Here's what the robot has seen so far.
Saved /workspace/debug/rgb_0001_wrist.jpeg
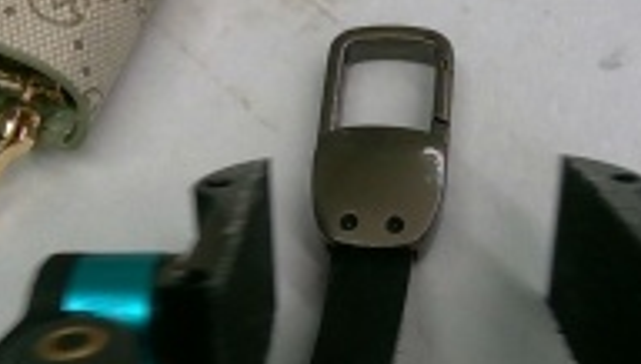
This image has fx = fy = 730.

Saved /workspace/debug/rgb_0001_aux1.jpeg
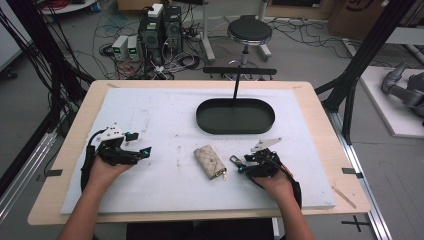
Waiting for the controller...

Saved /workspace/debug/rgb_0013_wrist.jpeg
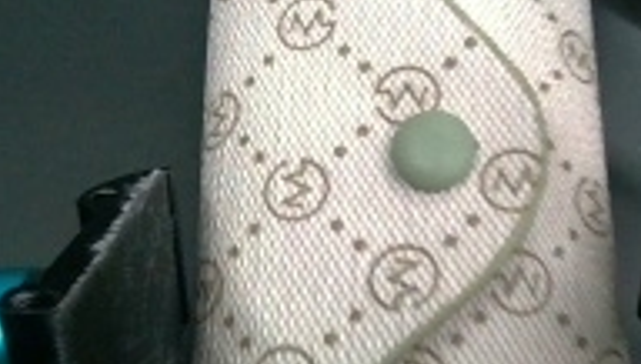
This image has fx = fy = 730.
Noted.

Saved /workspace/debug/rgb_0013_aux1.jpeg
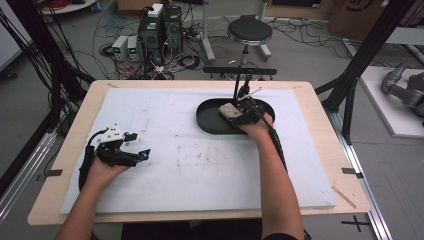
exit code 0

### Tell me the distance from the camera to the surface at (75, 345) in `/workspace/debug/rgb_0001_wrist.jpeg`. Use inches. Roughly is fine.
3 in

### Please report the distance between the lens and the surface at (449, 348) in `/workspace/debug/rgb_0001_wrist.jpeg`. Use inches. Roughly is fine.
4 in

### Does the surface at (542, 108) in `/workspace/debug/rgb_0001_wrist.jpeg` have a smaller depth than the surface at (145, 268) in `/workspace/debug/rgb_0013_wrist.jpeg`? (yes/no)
No

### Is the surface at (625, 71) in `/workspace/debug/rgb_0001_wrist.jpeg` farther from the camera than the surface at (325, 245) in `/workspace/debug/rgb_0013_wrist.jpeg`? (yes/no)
Yes

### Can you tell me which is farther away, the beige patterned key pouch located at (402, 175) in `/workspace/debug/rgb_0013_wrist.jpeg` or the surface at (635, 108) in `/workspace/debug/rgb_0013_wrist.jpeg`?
The surface at (635, 108) in `/workspace/debug/rgb_0013_wrist.jpeg`

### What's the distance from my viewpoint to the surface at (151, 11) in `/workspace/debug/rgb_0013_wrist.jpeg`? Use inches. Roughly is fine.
6 in

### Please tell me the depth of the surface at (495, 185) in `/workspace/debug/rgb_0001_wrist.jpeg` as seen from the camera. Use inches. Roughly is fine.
5 in

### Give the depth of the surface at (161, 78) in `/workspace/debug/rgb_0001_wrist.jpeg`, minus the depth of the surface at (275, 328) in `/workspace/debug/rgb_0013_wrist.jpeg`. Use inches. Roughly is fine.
2 in

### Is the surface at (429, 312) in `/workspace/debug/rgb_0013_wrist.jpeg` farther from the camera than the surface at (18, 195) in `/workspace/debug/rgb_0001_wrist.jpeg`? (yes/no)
No

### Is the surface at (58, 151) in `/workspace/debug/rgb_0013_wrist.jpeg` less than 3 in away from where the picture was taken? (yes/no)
No

